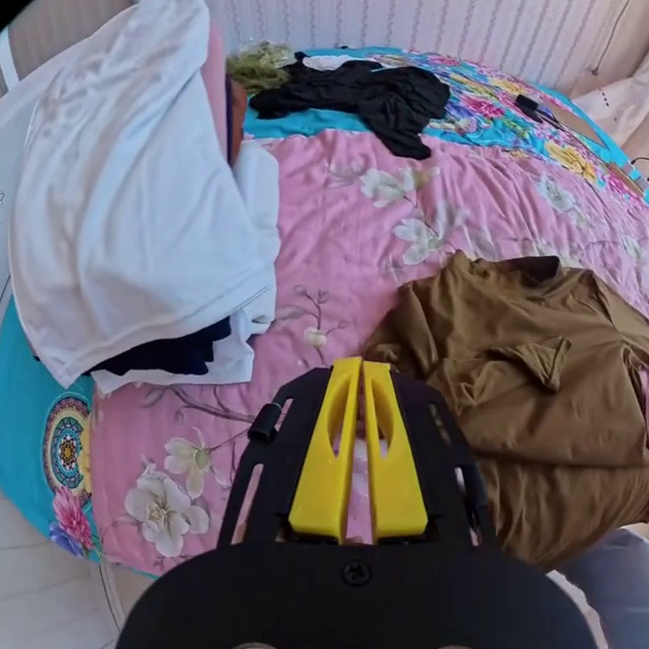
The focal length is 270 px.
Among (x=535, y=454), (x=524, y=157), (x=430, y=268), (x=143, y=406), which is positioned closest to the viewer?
(x=535, y=454)

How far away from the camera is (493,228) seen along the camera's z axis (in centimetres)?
42.5

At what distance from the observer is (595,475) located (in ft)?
0.74

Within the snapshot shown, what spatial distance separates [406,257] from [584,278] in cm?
36.0

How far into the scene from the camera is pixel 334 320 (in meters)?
0.36

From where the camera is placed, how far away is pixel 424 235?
0.42m

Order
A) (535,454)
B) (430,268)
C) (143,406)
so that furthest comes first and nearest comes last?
(430,268)
(143,406)
(535,454)

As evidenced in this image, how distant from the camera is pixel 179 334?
184 mm

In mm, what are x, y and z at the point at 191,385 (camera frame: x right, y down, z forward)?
(-175, 74, 333)

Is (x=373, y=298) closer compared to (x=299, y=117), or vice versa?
(x=373, y=298)

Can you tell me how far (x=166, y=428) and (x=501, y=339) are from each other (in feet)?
1.54

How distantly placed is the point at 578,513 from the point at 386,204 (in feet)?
1.92

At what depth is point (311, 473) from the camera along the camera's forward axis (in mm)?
69

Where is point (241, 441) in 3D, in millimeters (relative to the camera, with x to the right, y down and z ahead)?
(-103, 136, 302)

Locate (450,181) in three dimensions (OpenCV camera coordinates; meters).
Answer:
(0.235, -0.289, 0.465)

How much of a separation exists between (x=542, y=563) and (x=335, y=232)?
59.5 cm

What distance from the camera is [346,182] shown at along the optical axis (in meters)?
0.47

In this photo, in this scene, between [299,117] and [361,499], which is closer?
[361,499]

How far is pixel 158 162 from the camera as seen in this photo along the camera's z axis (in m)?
0.15

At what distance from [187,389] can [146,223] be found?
237 mm

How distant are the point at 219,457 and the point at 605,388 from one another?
0.58 metres

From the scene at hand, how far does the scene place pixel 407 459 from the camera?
7.0cm

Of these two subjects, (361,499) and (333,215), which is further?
(333,215)
